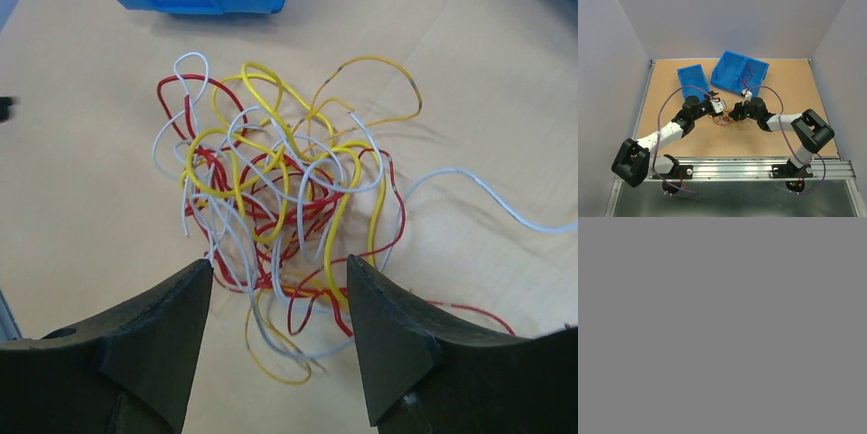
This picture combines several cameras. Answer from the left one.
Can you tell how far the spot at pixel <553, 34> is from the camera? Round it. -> 17 cm
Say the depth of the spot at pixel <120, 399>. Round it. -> 7 cm
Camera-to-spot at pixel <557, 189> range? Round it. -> 16 cm
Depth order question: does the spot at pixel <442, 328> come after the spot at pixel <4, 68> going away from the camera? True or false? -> false
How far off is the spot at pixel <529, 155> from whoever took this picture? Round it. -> 17 cm
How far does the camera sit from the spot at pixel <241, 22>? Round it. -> 27 cm
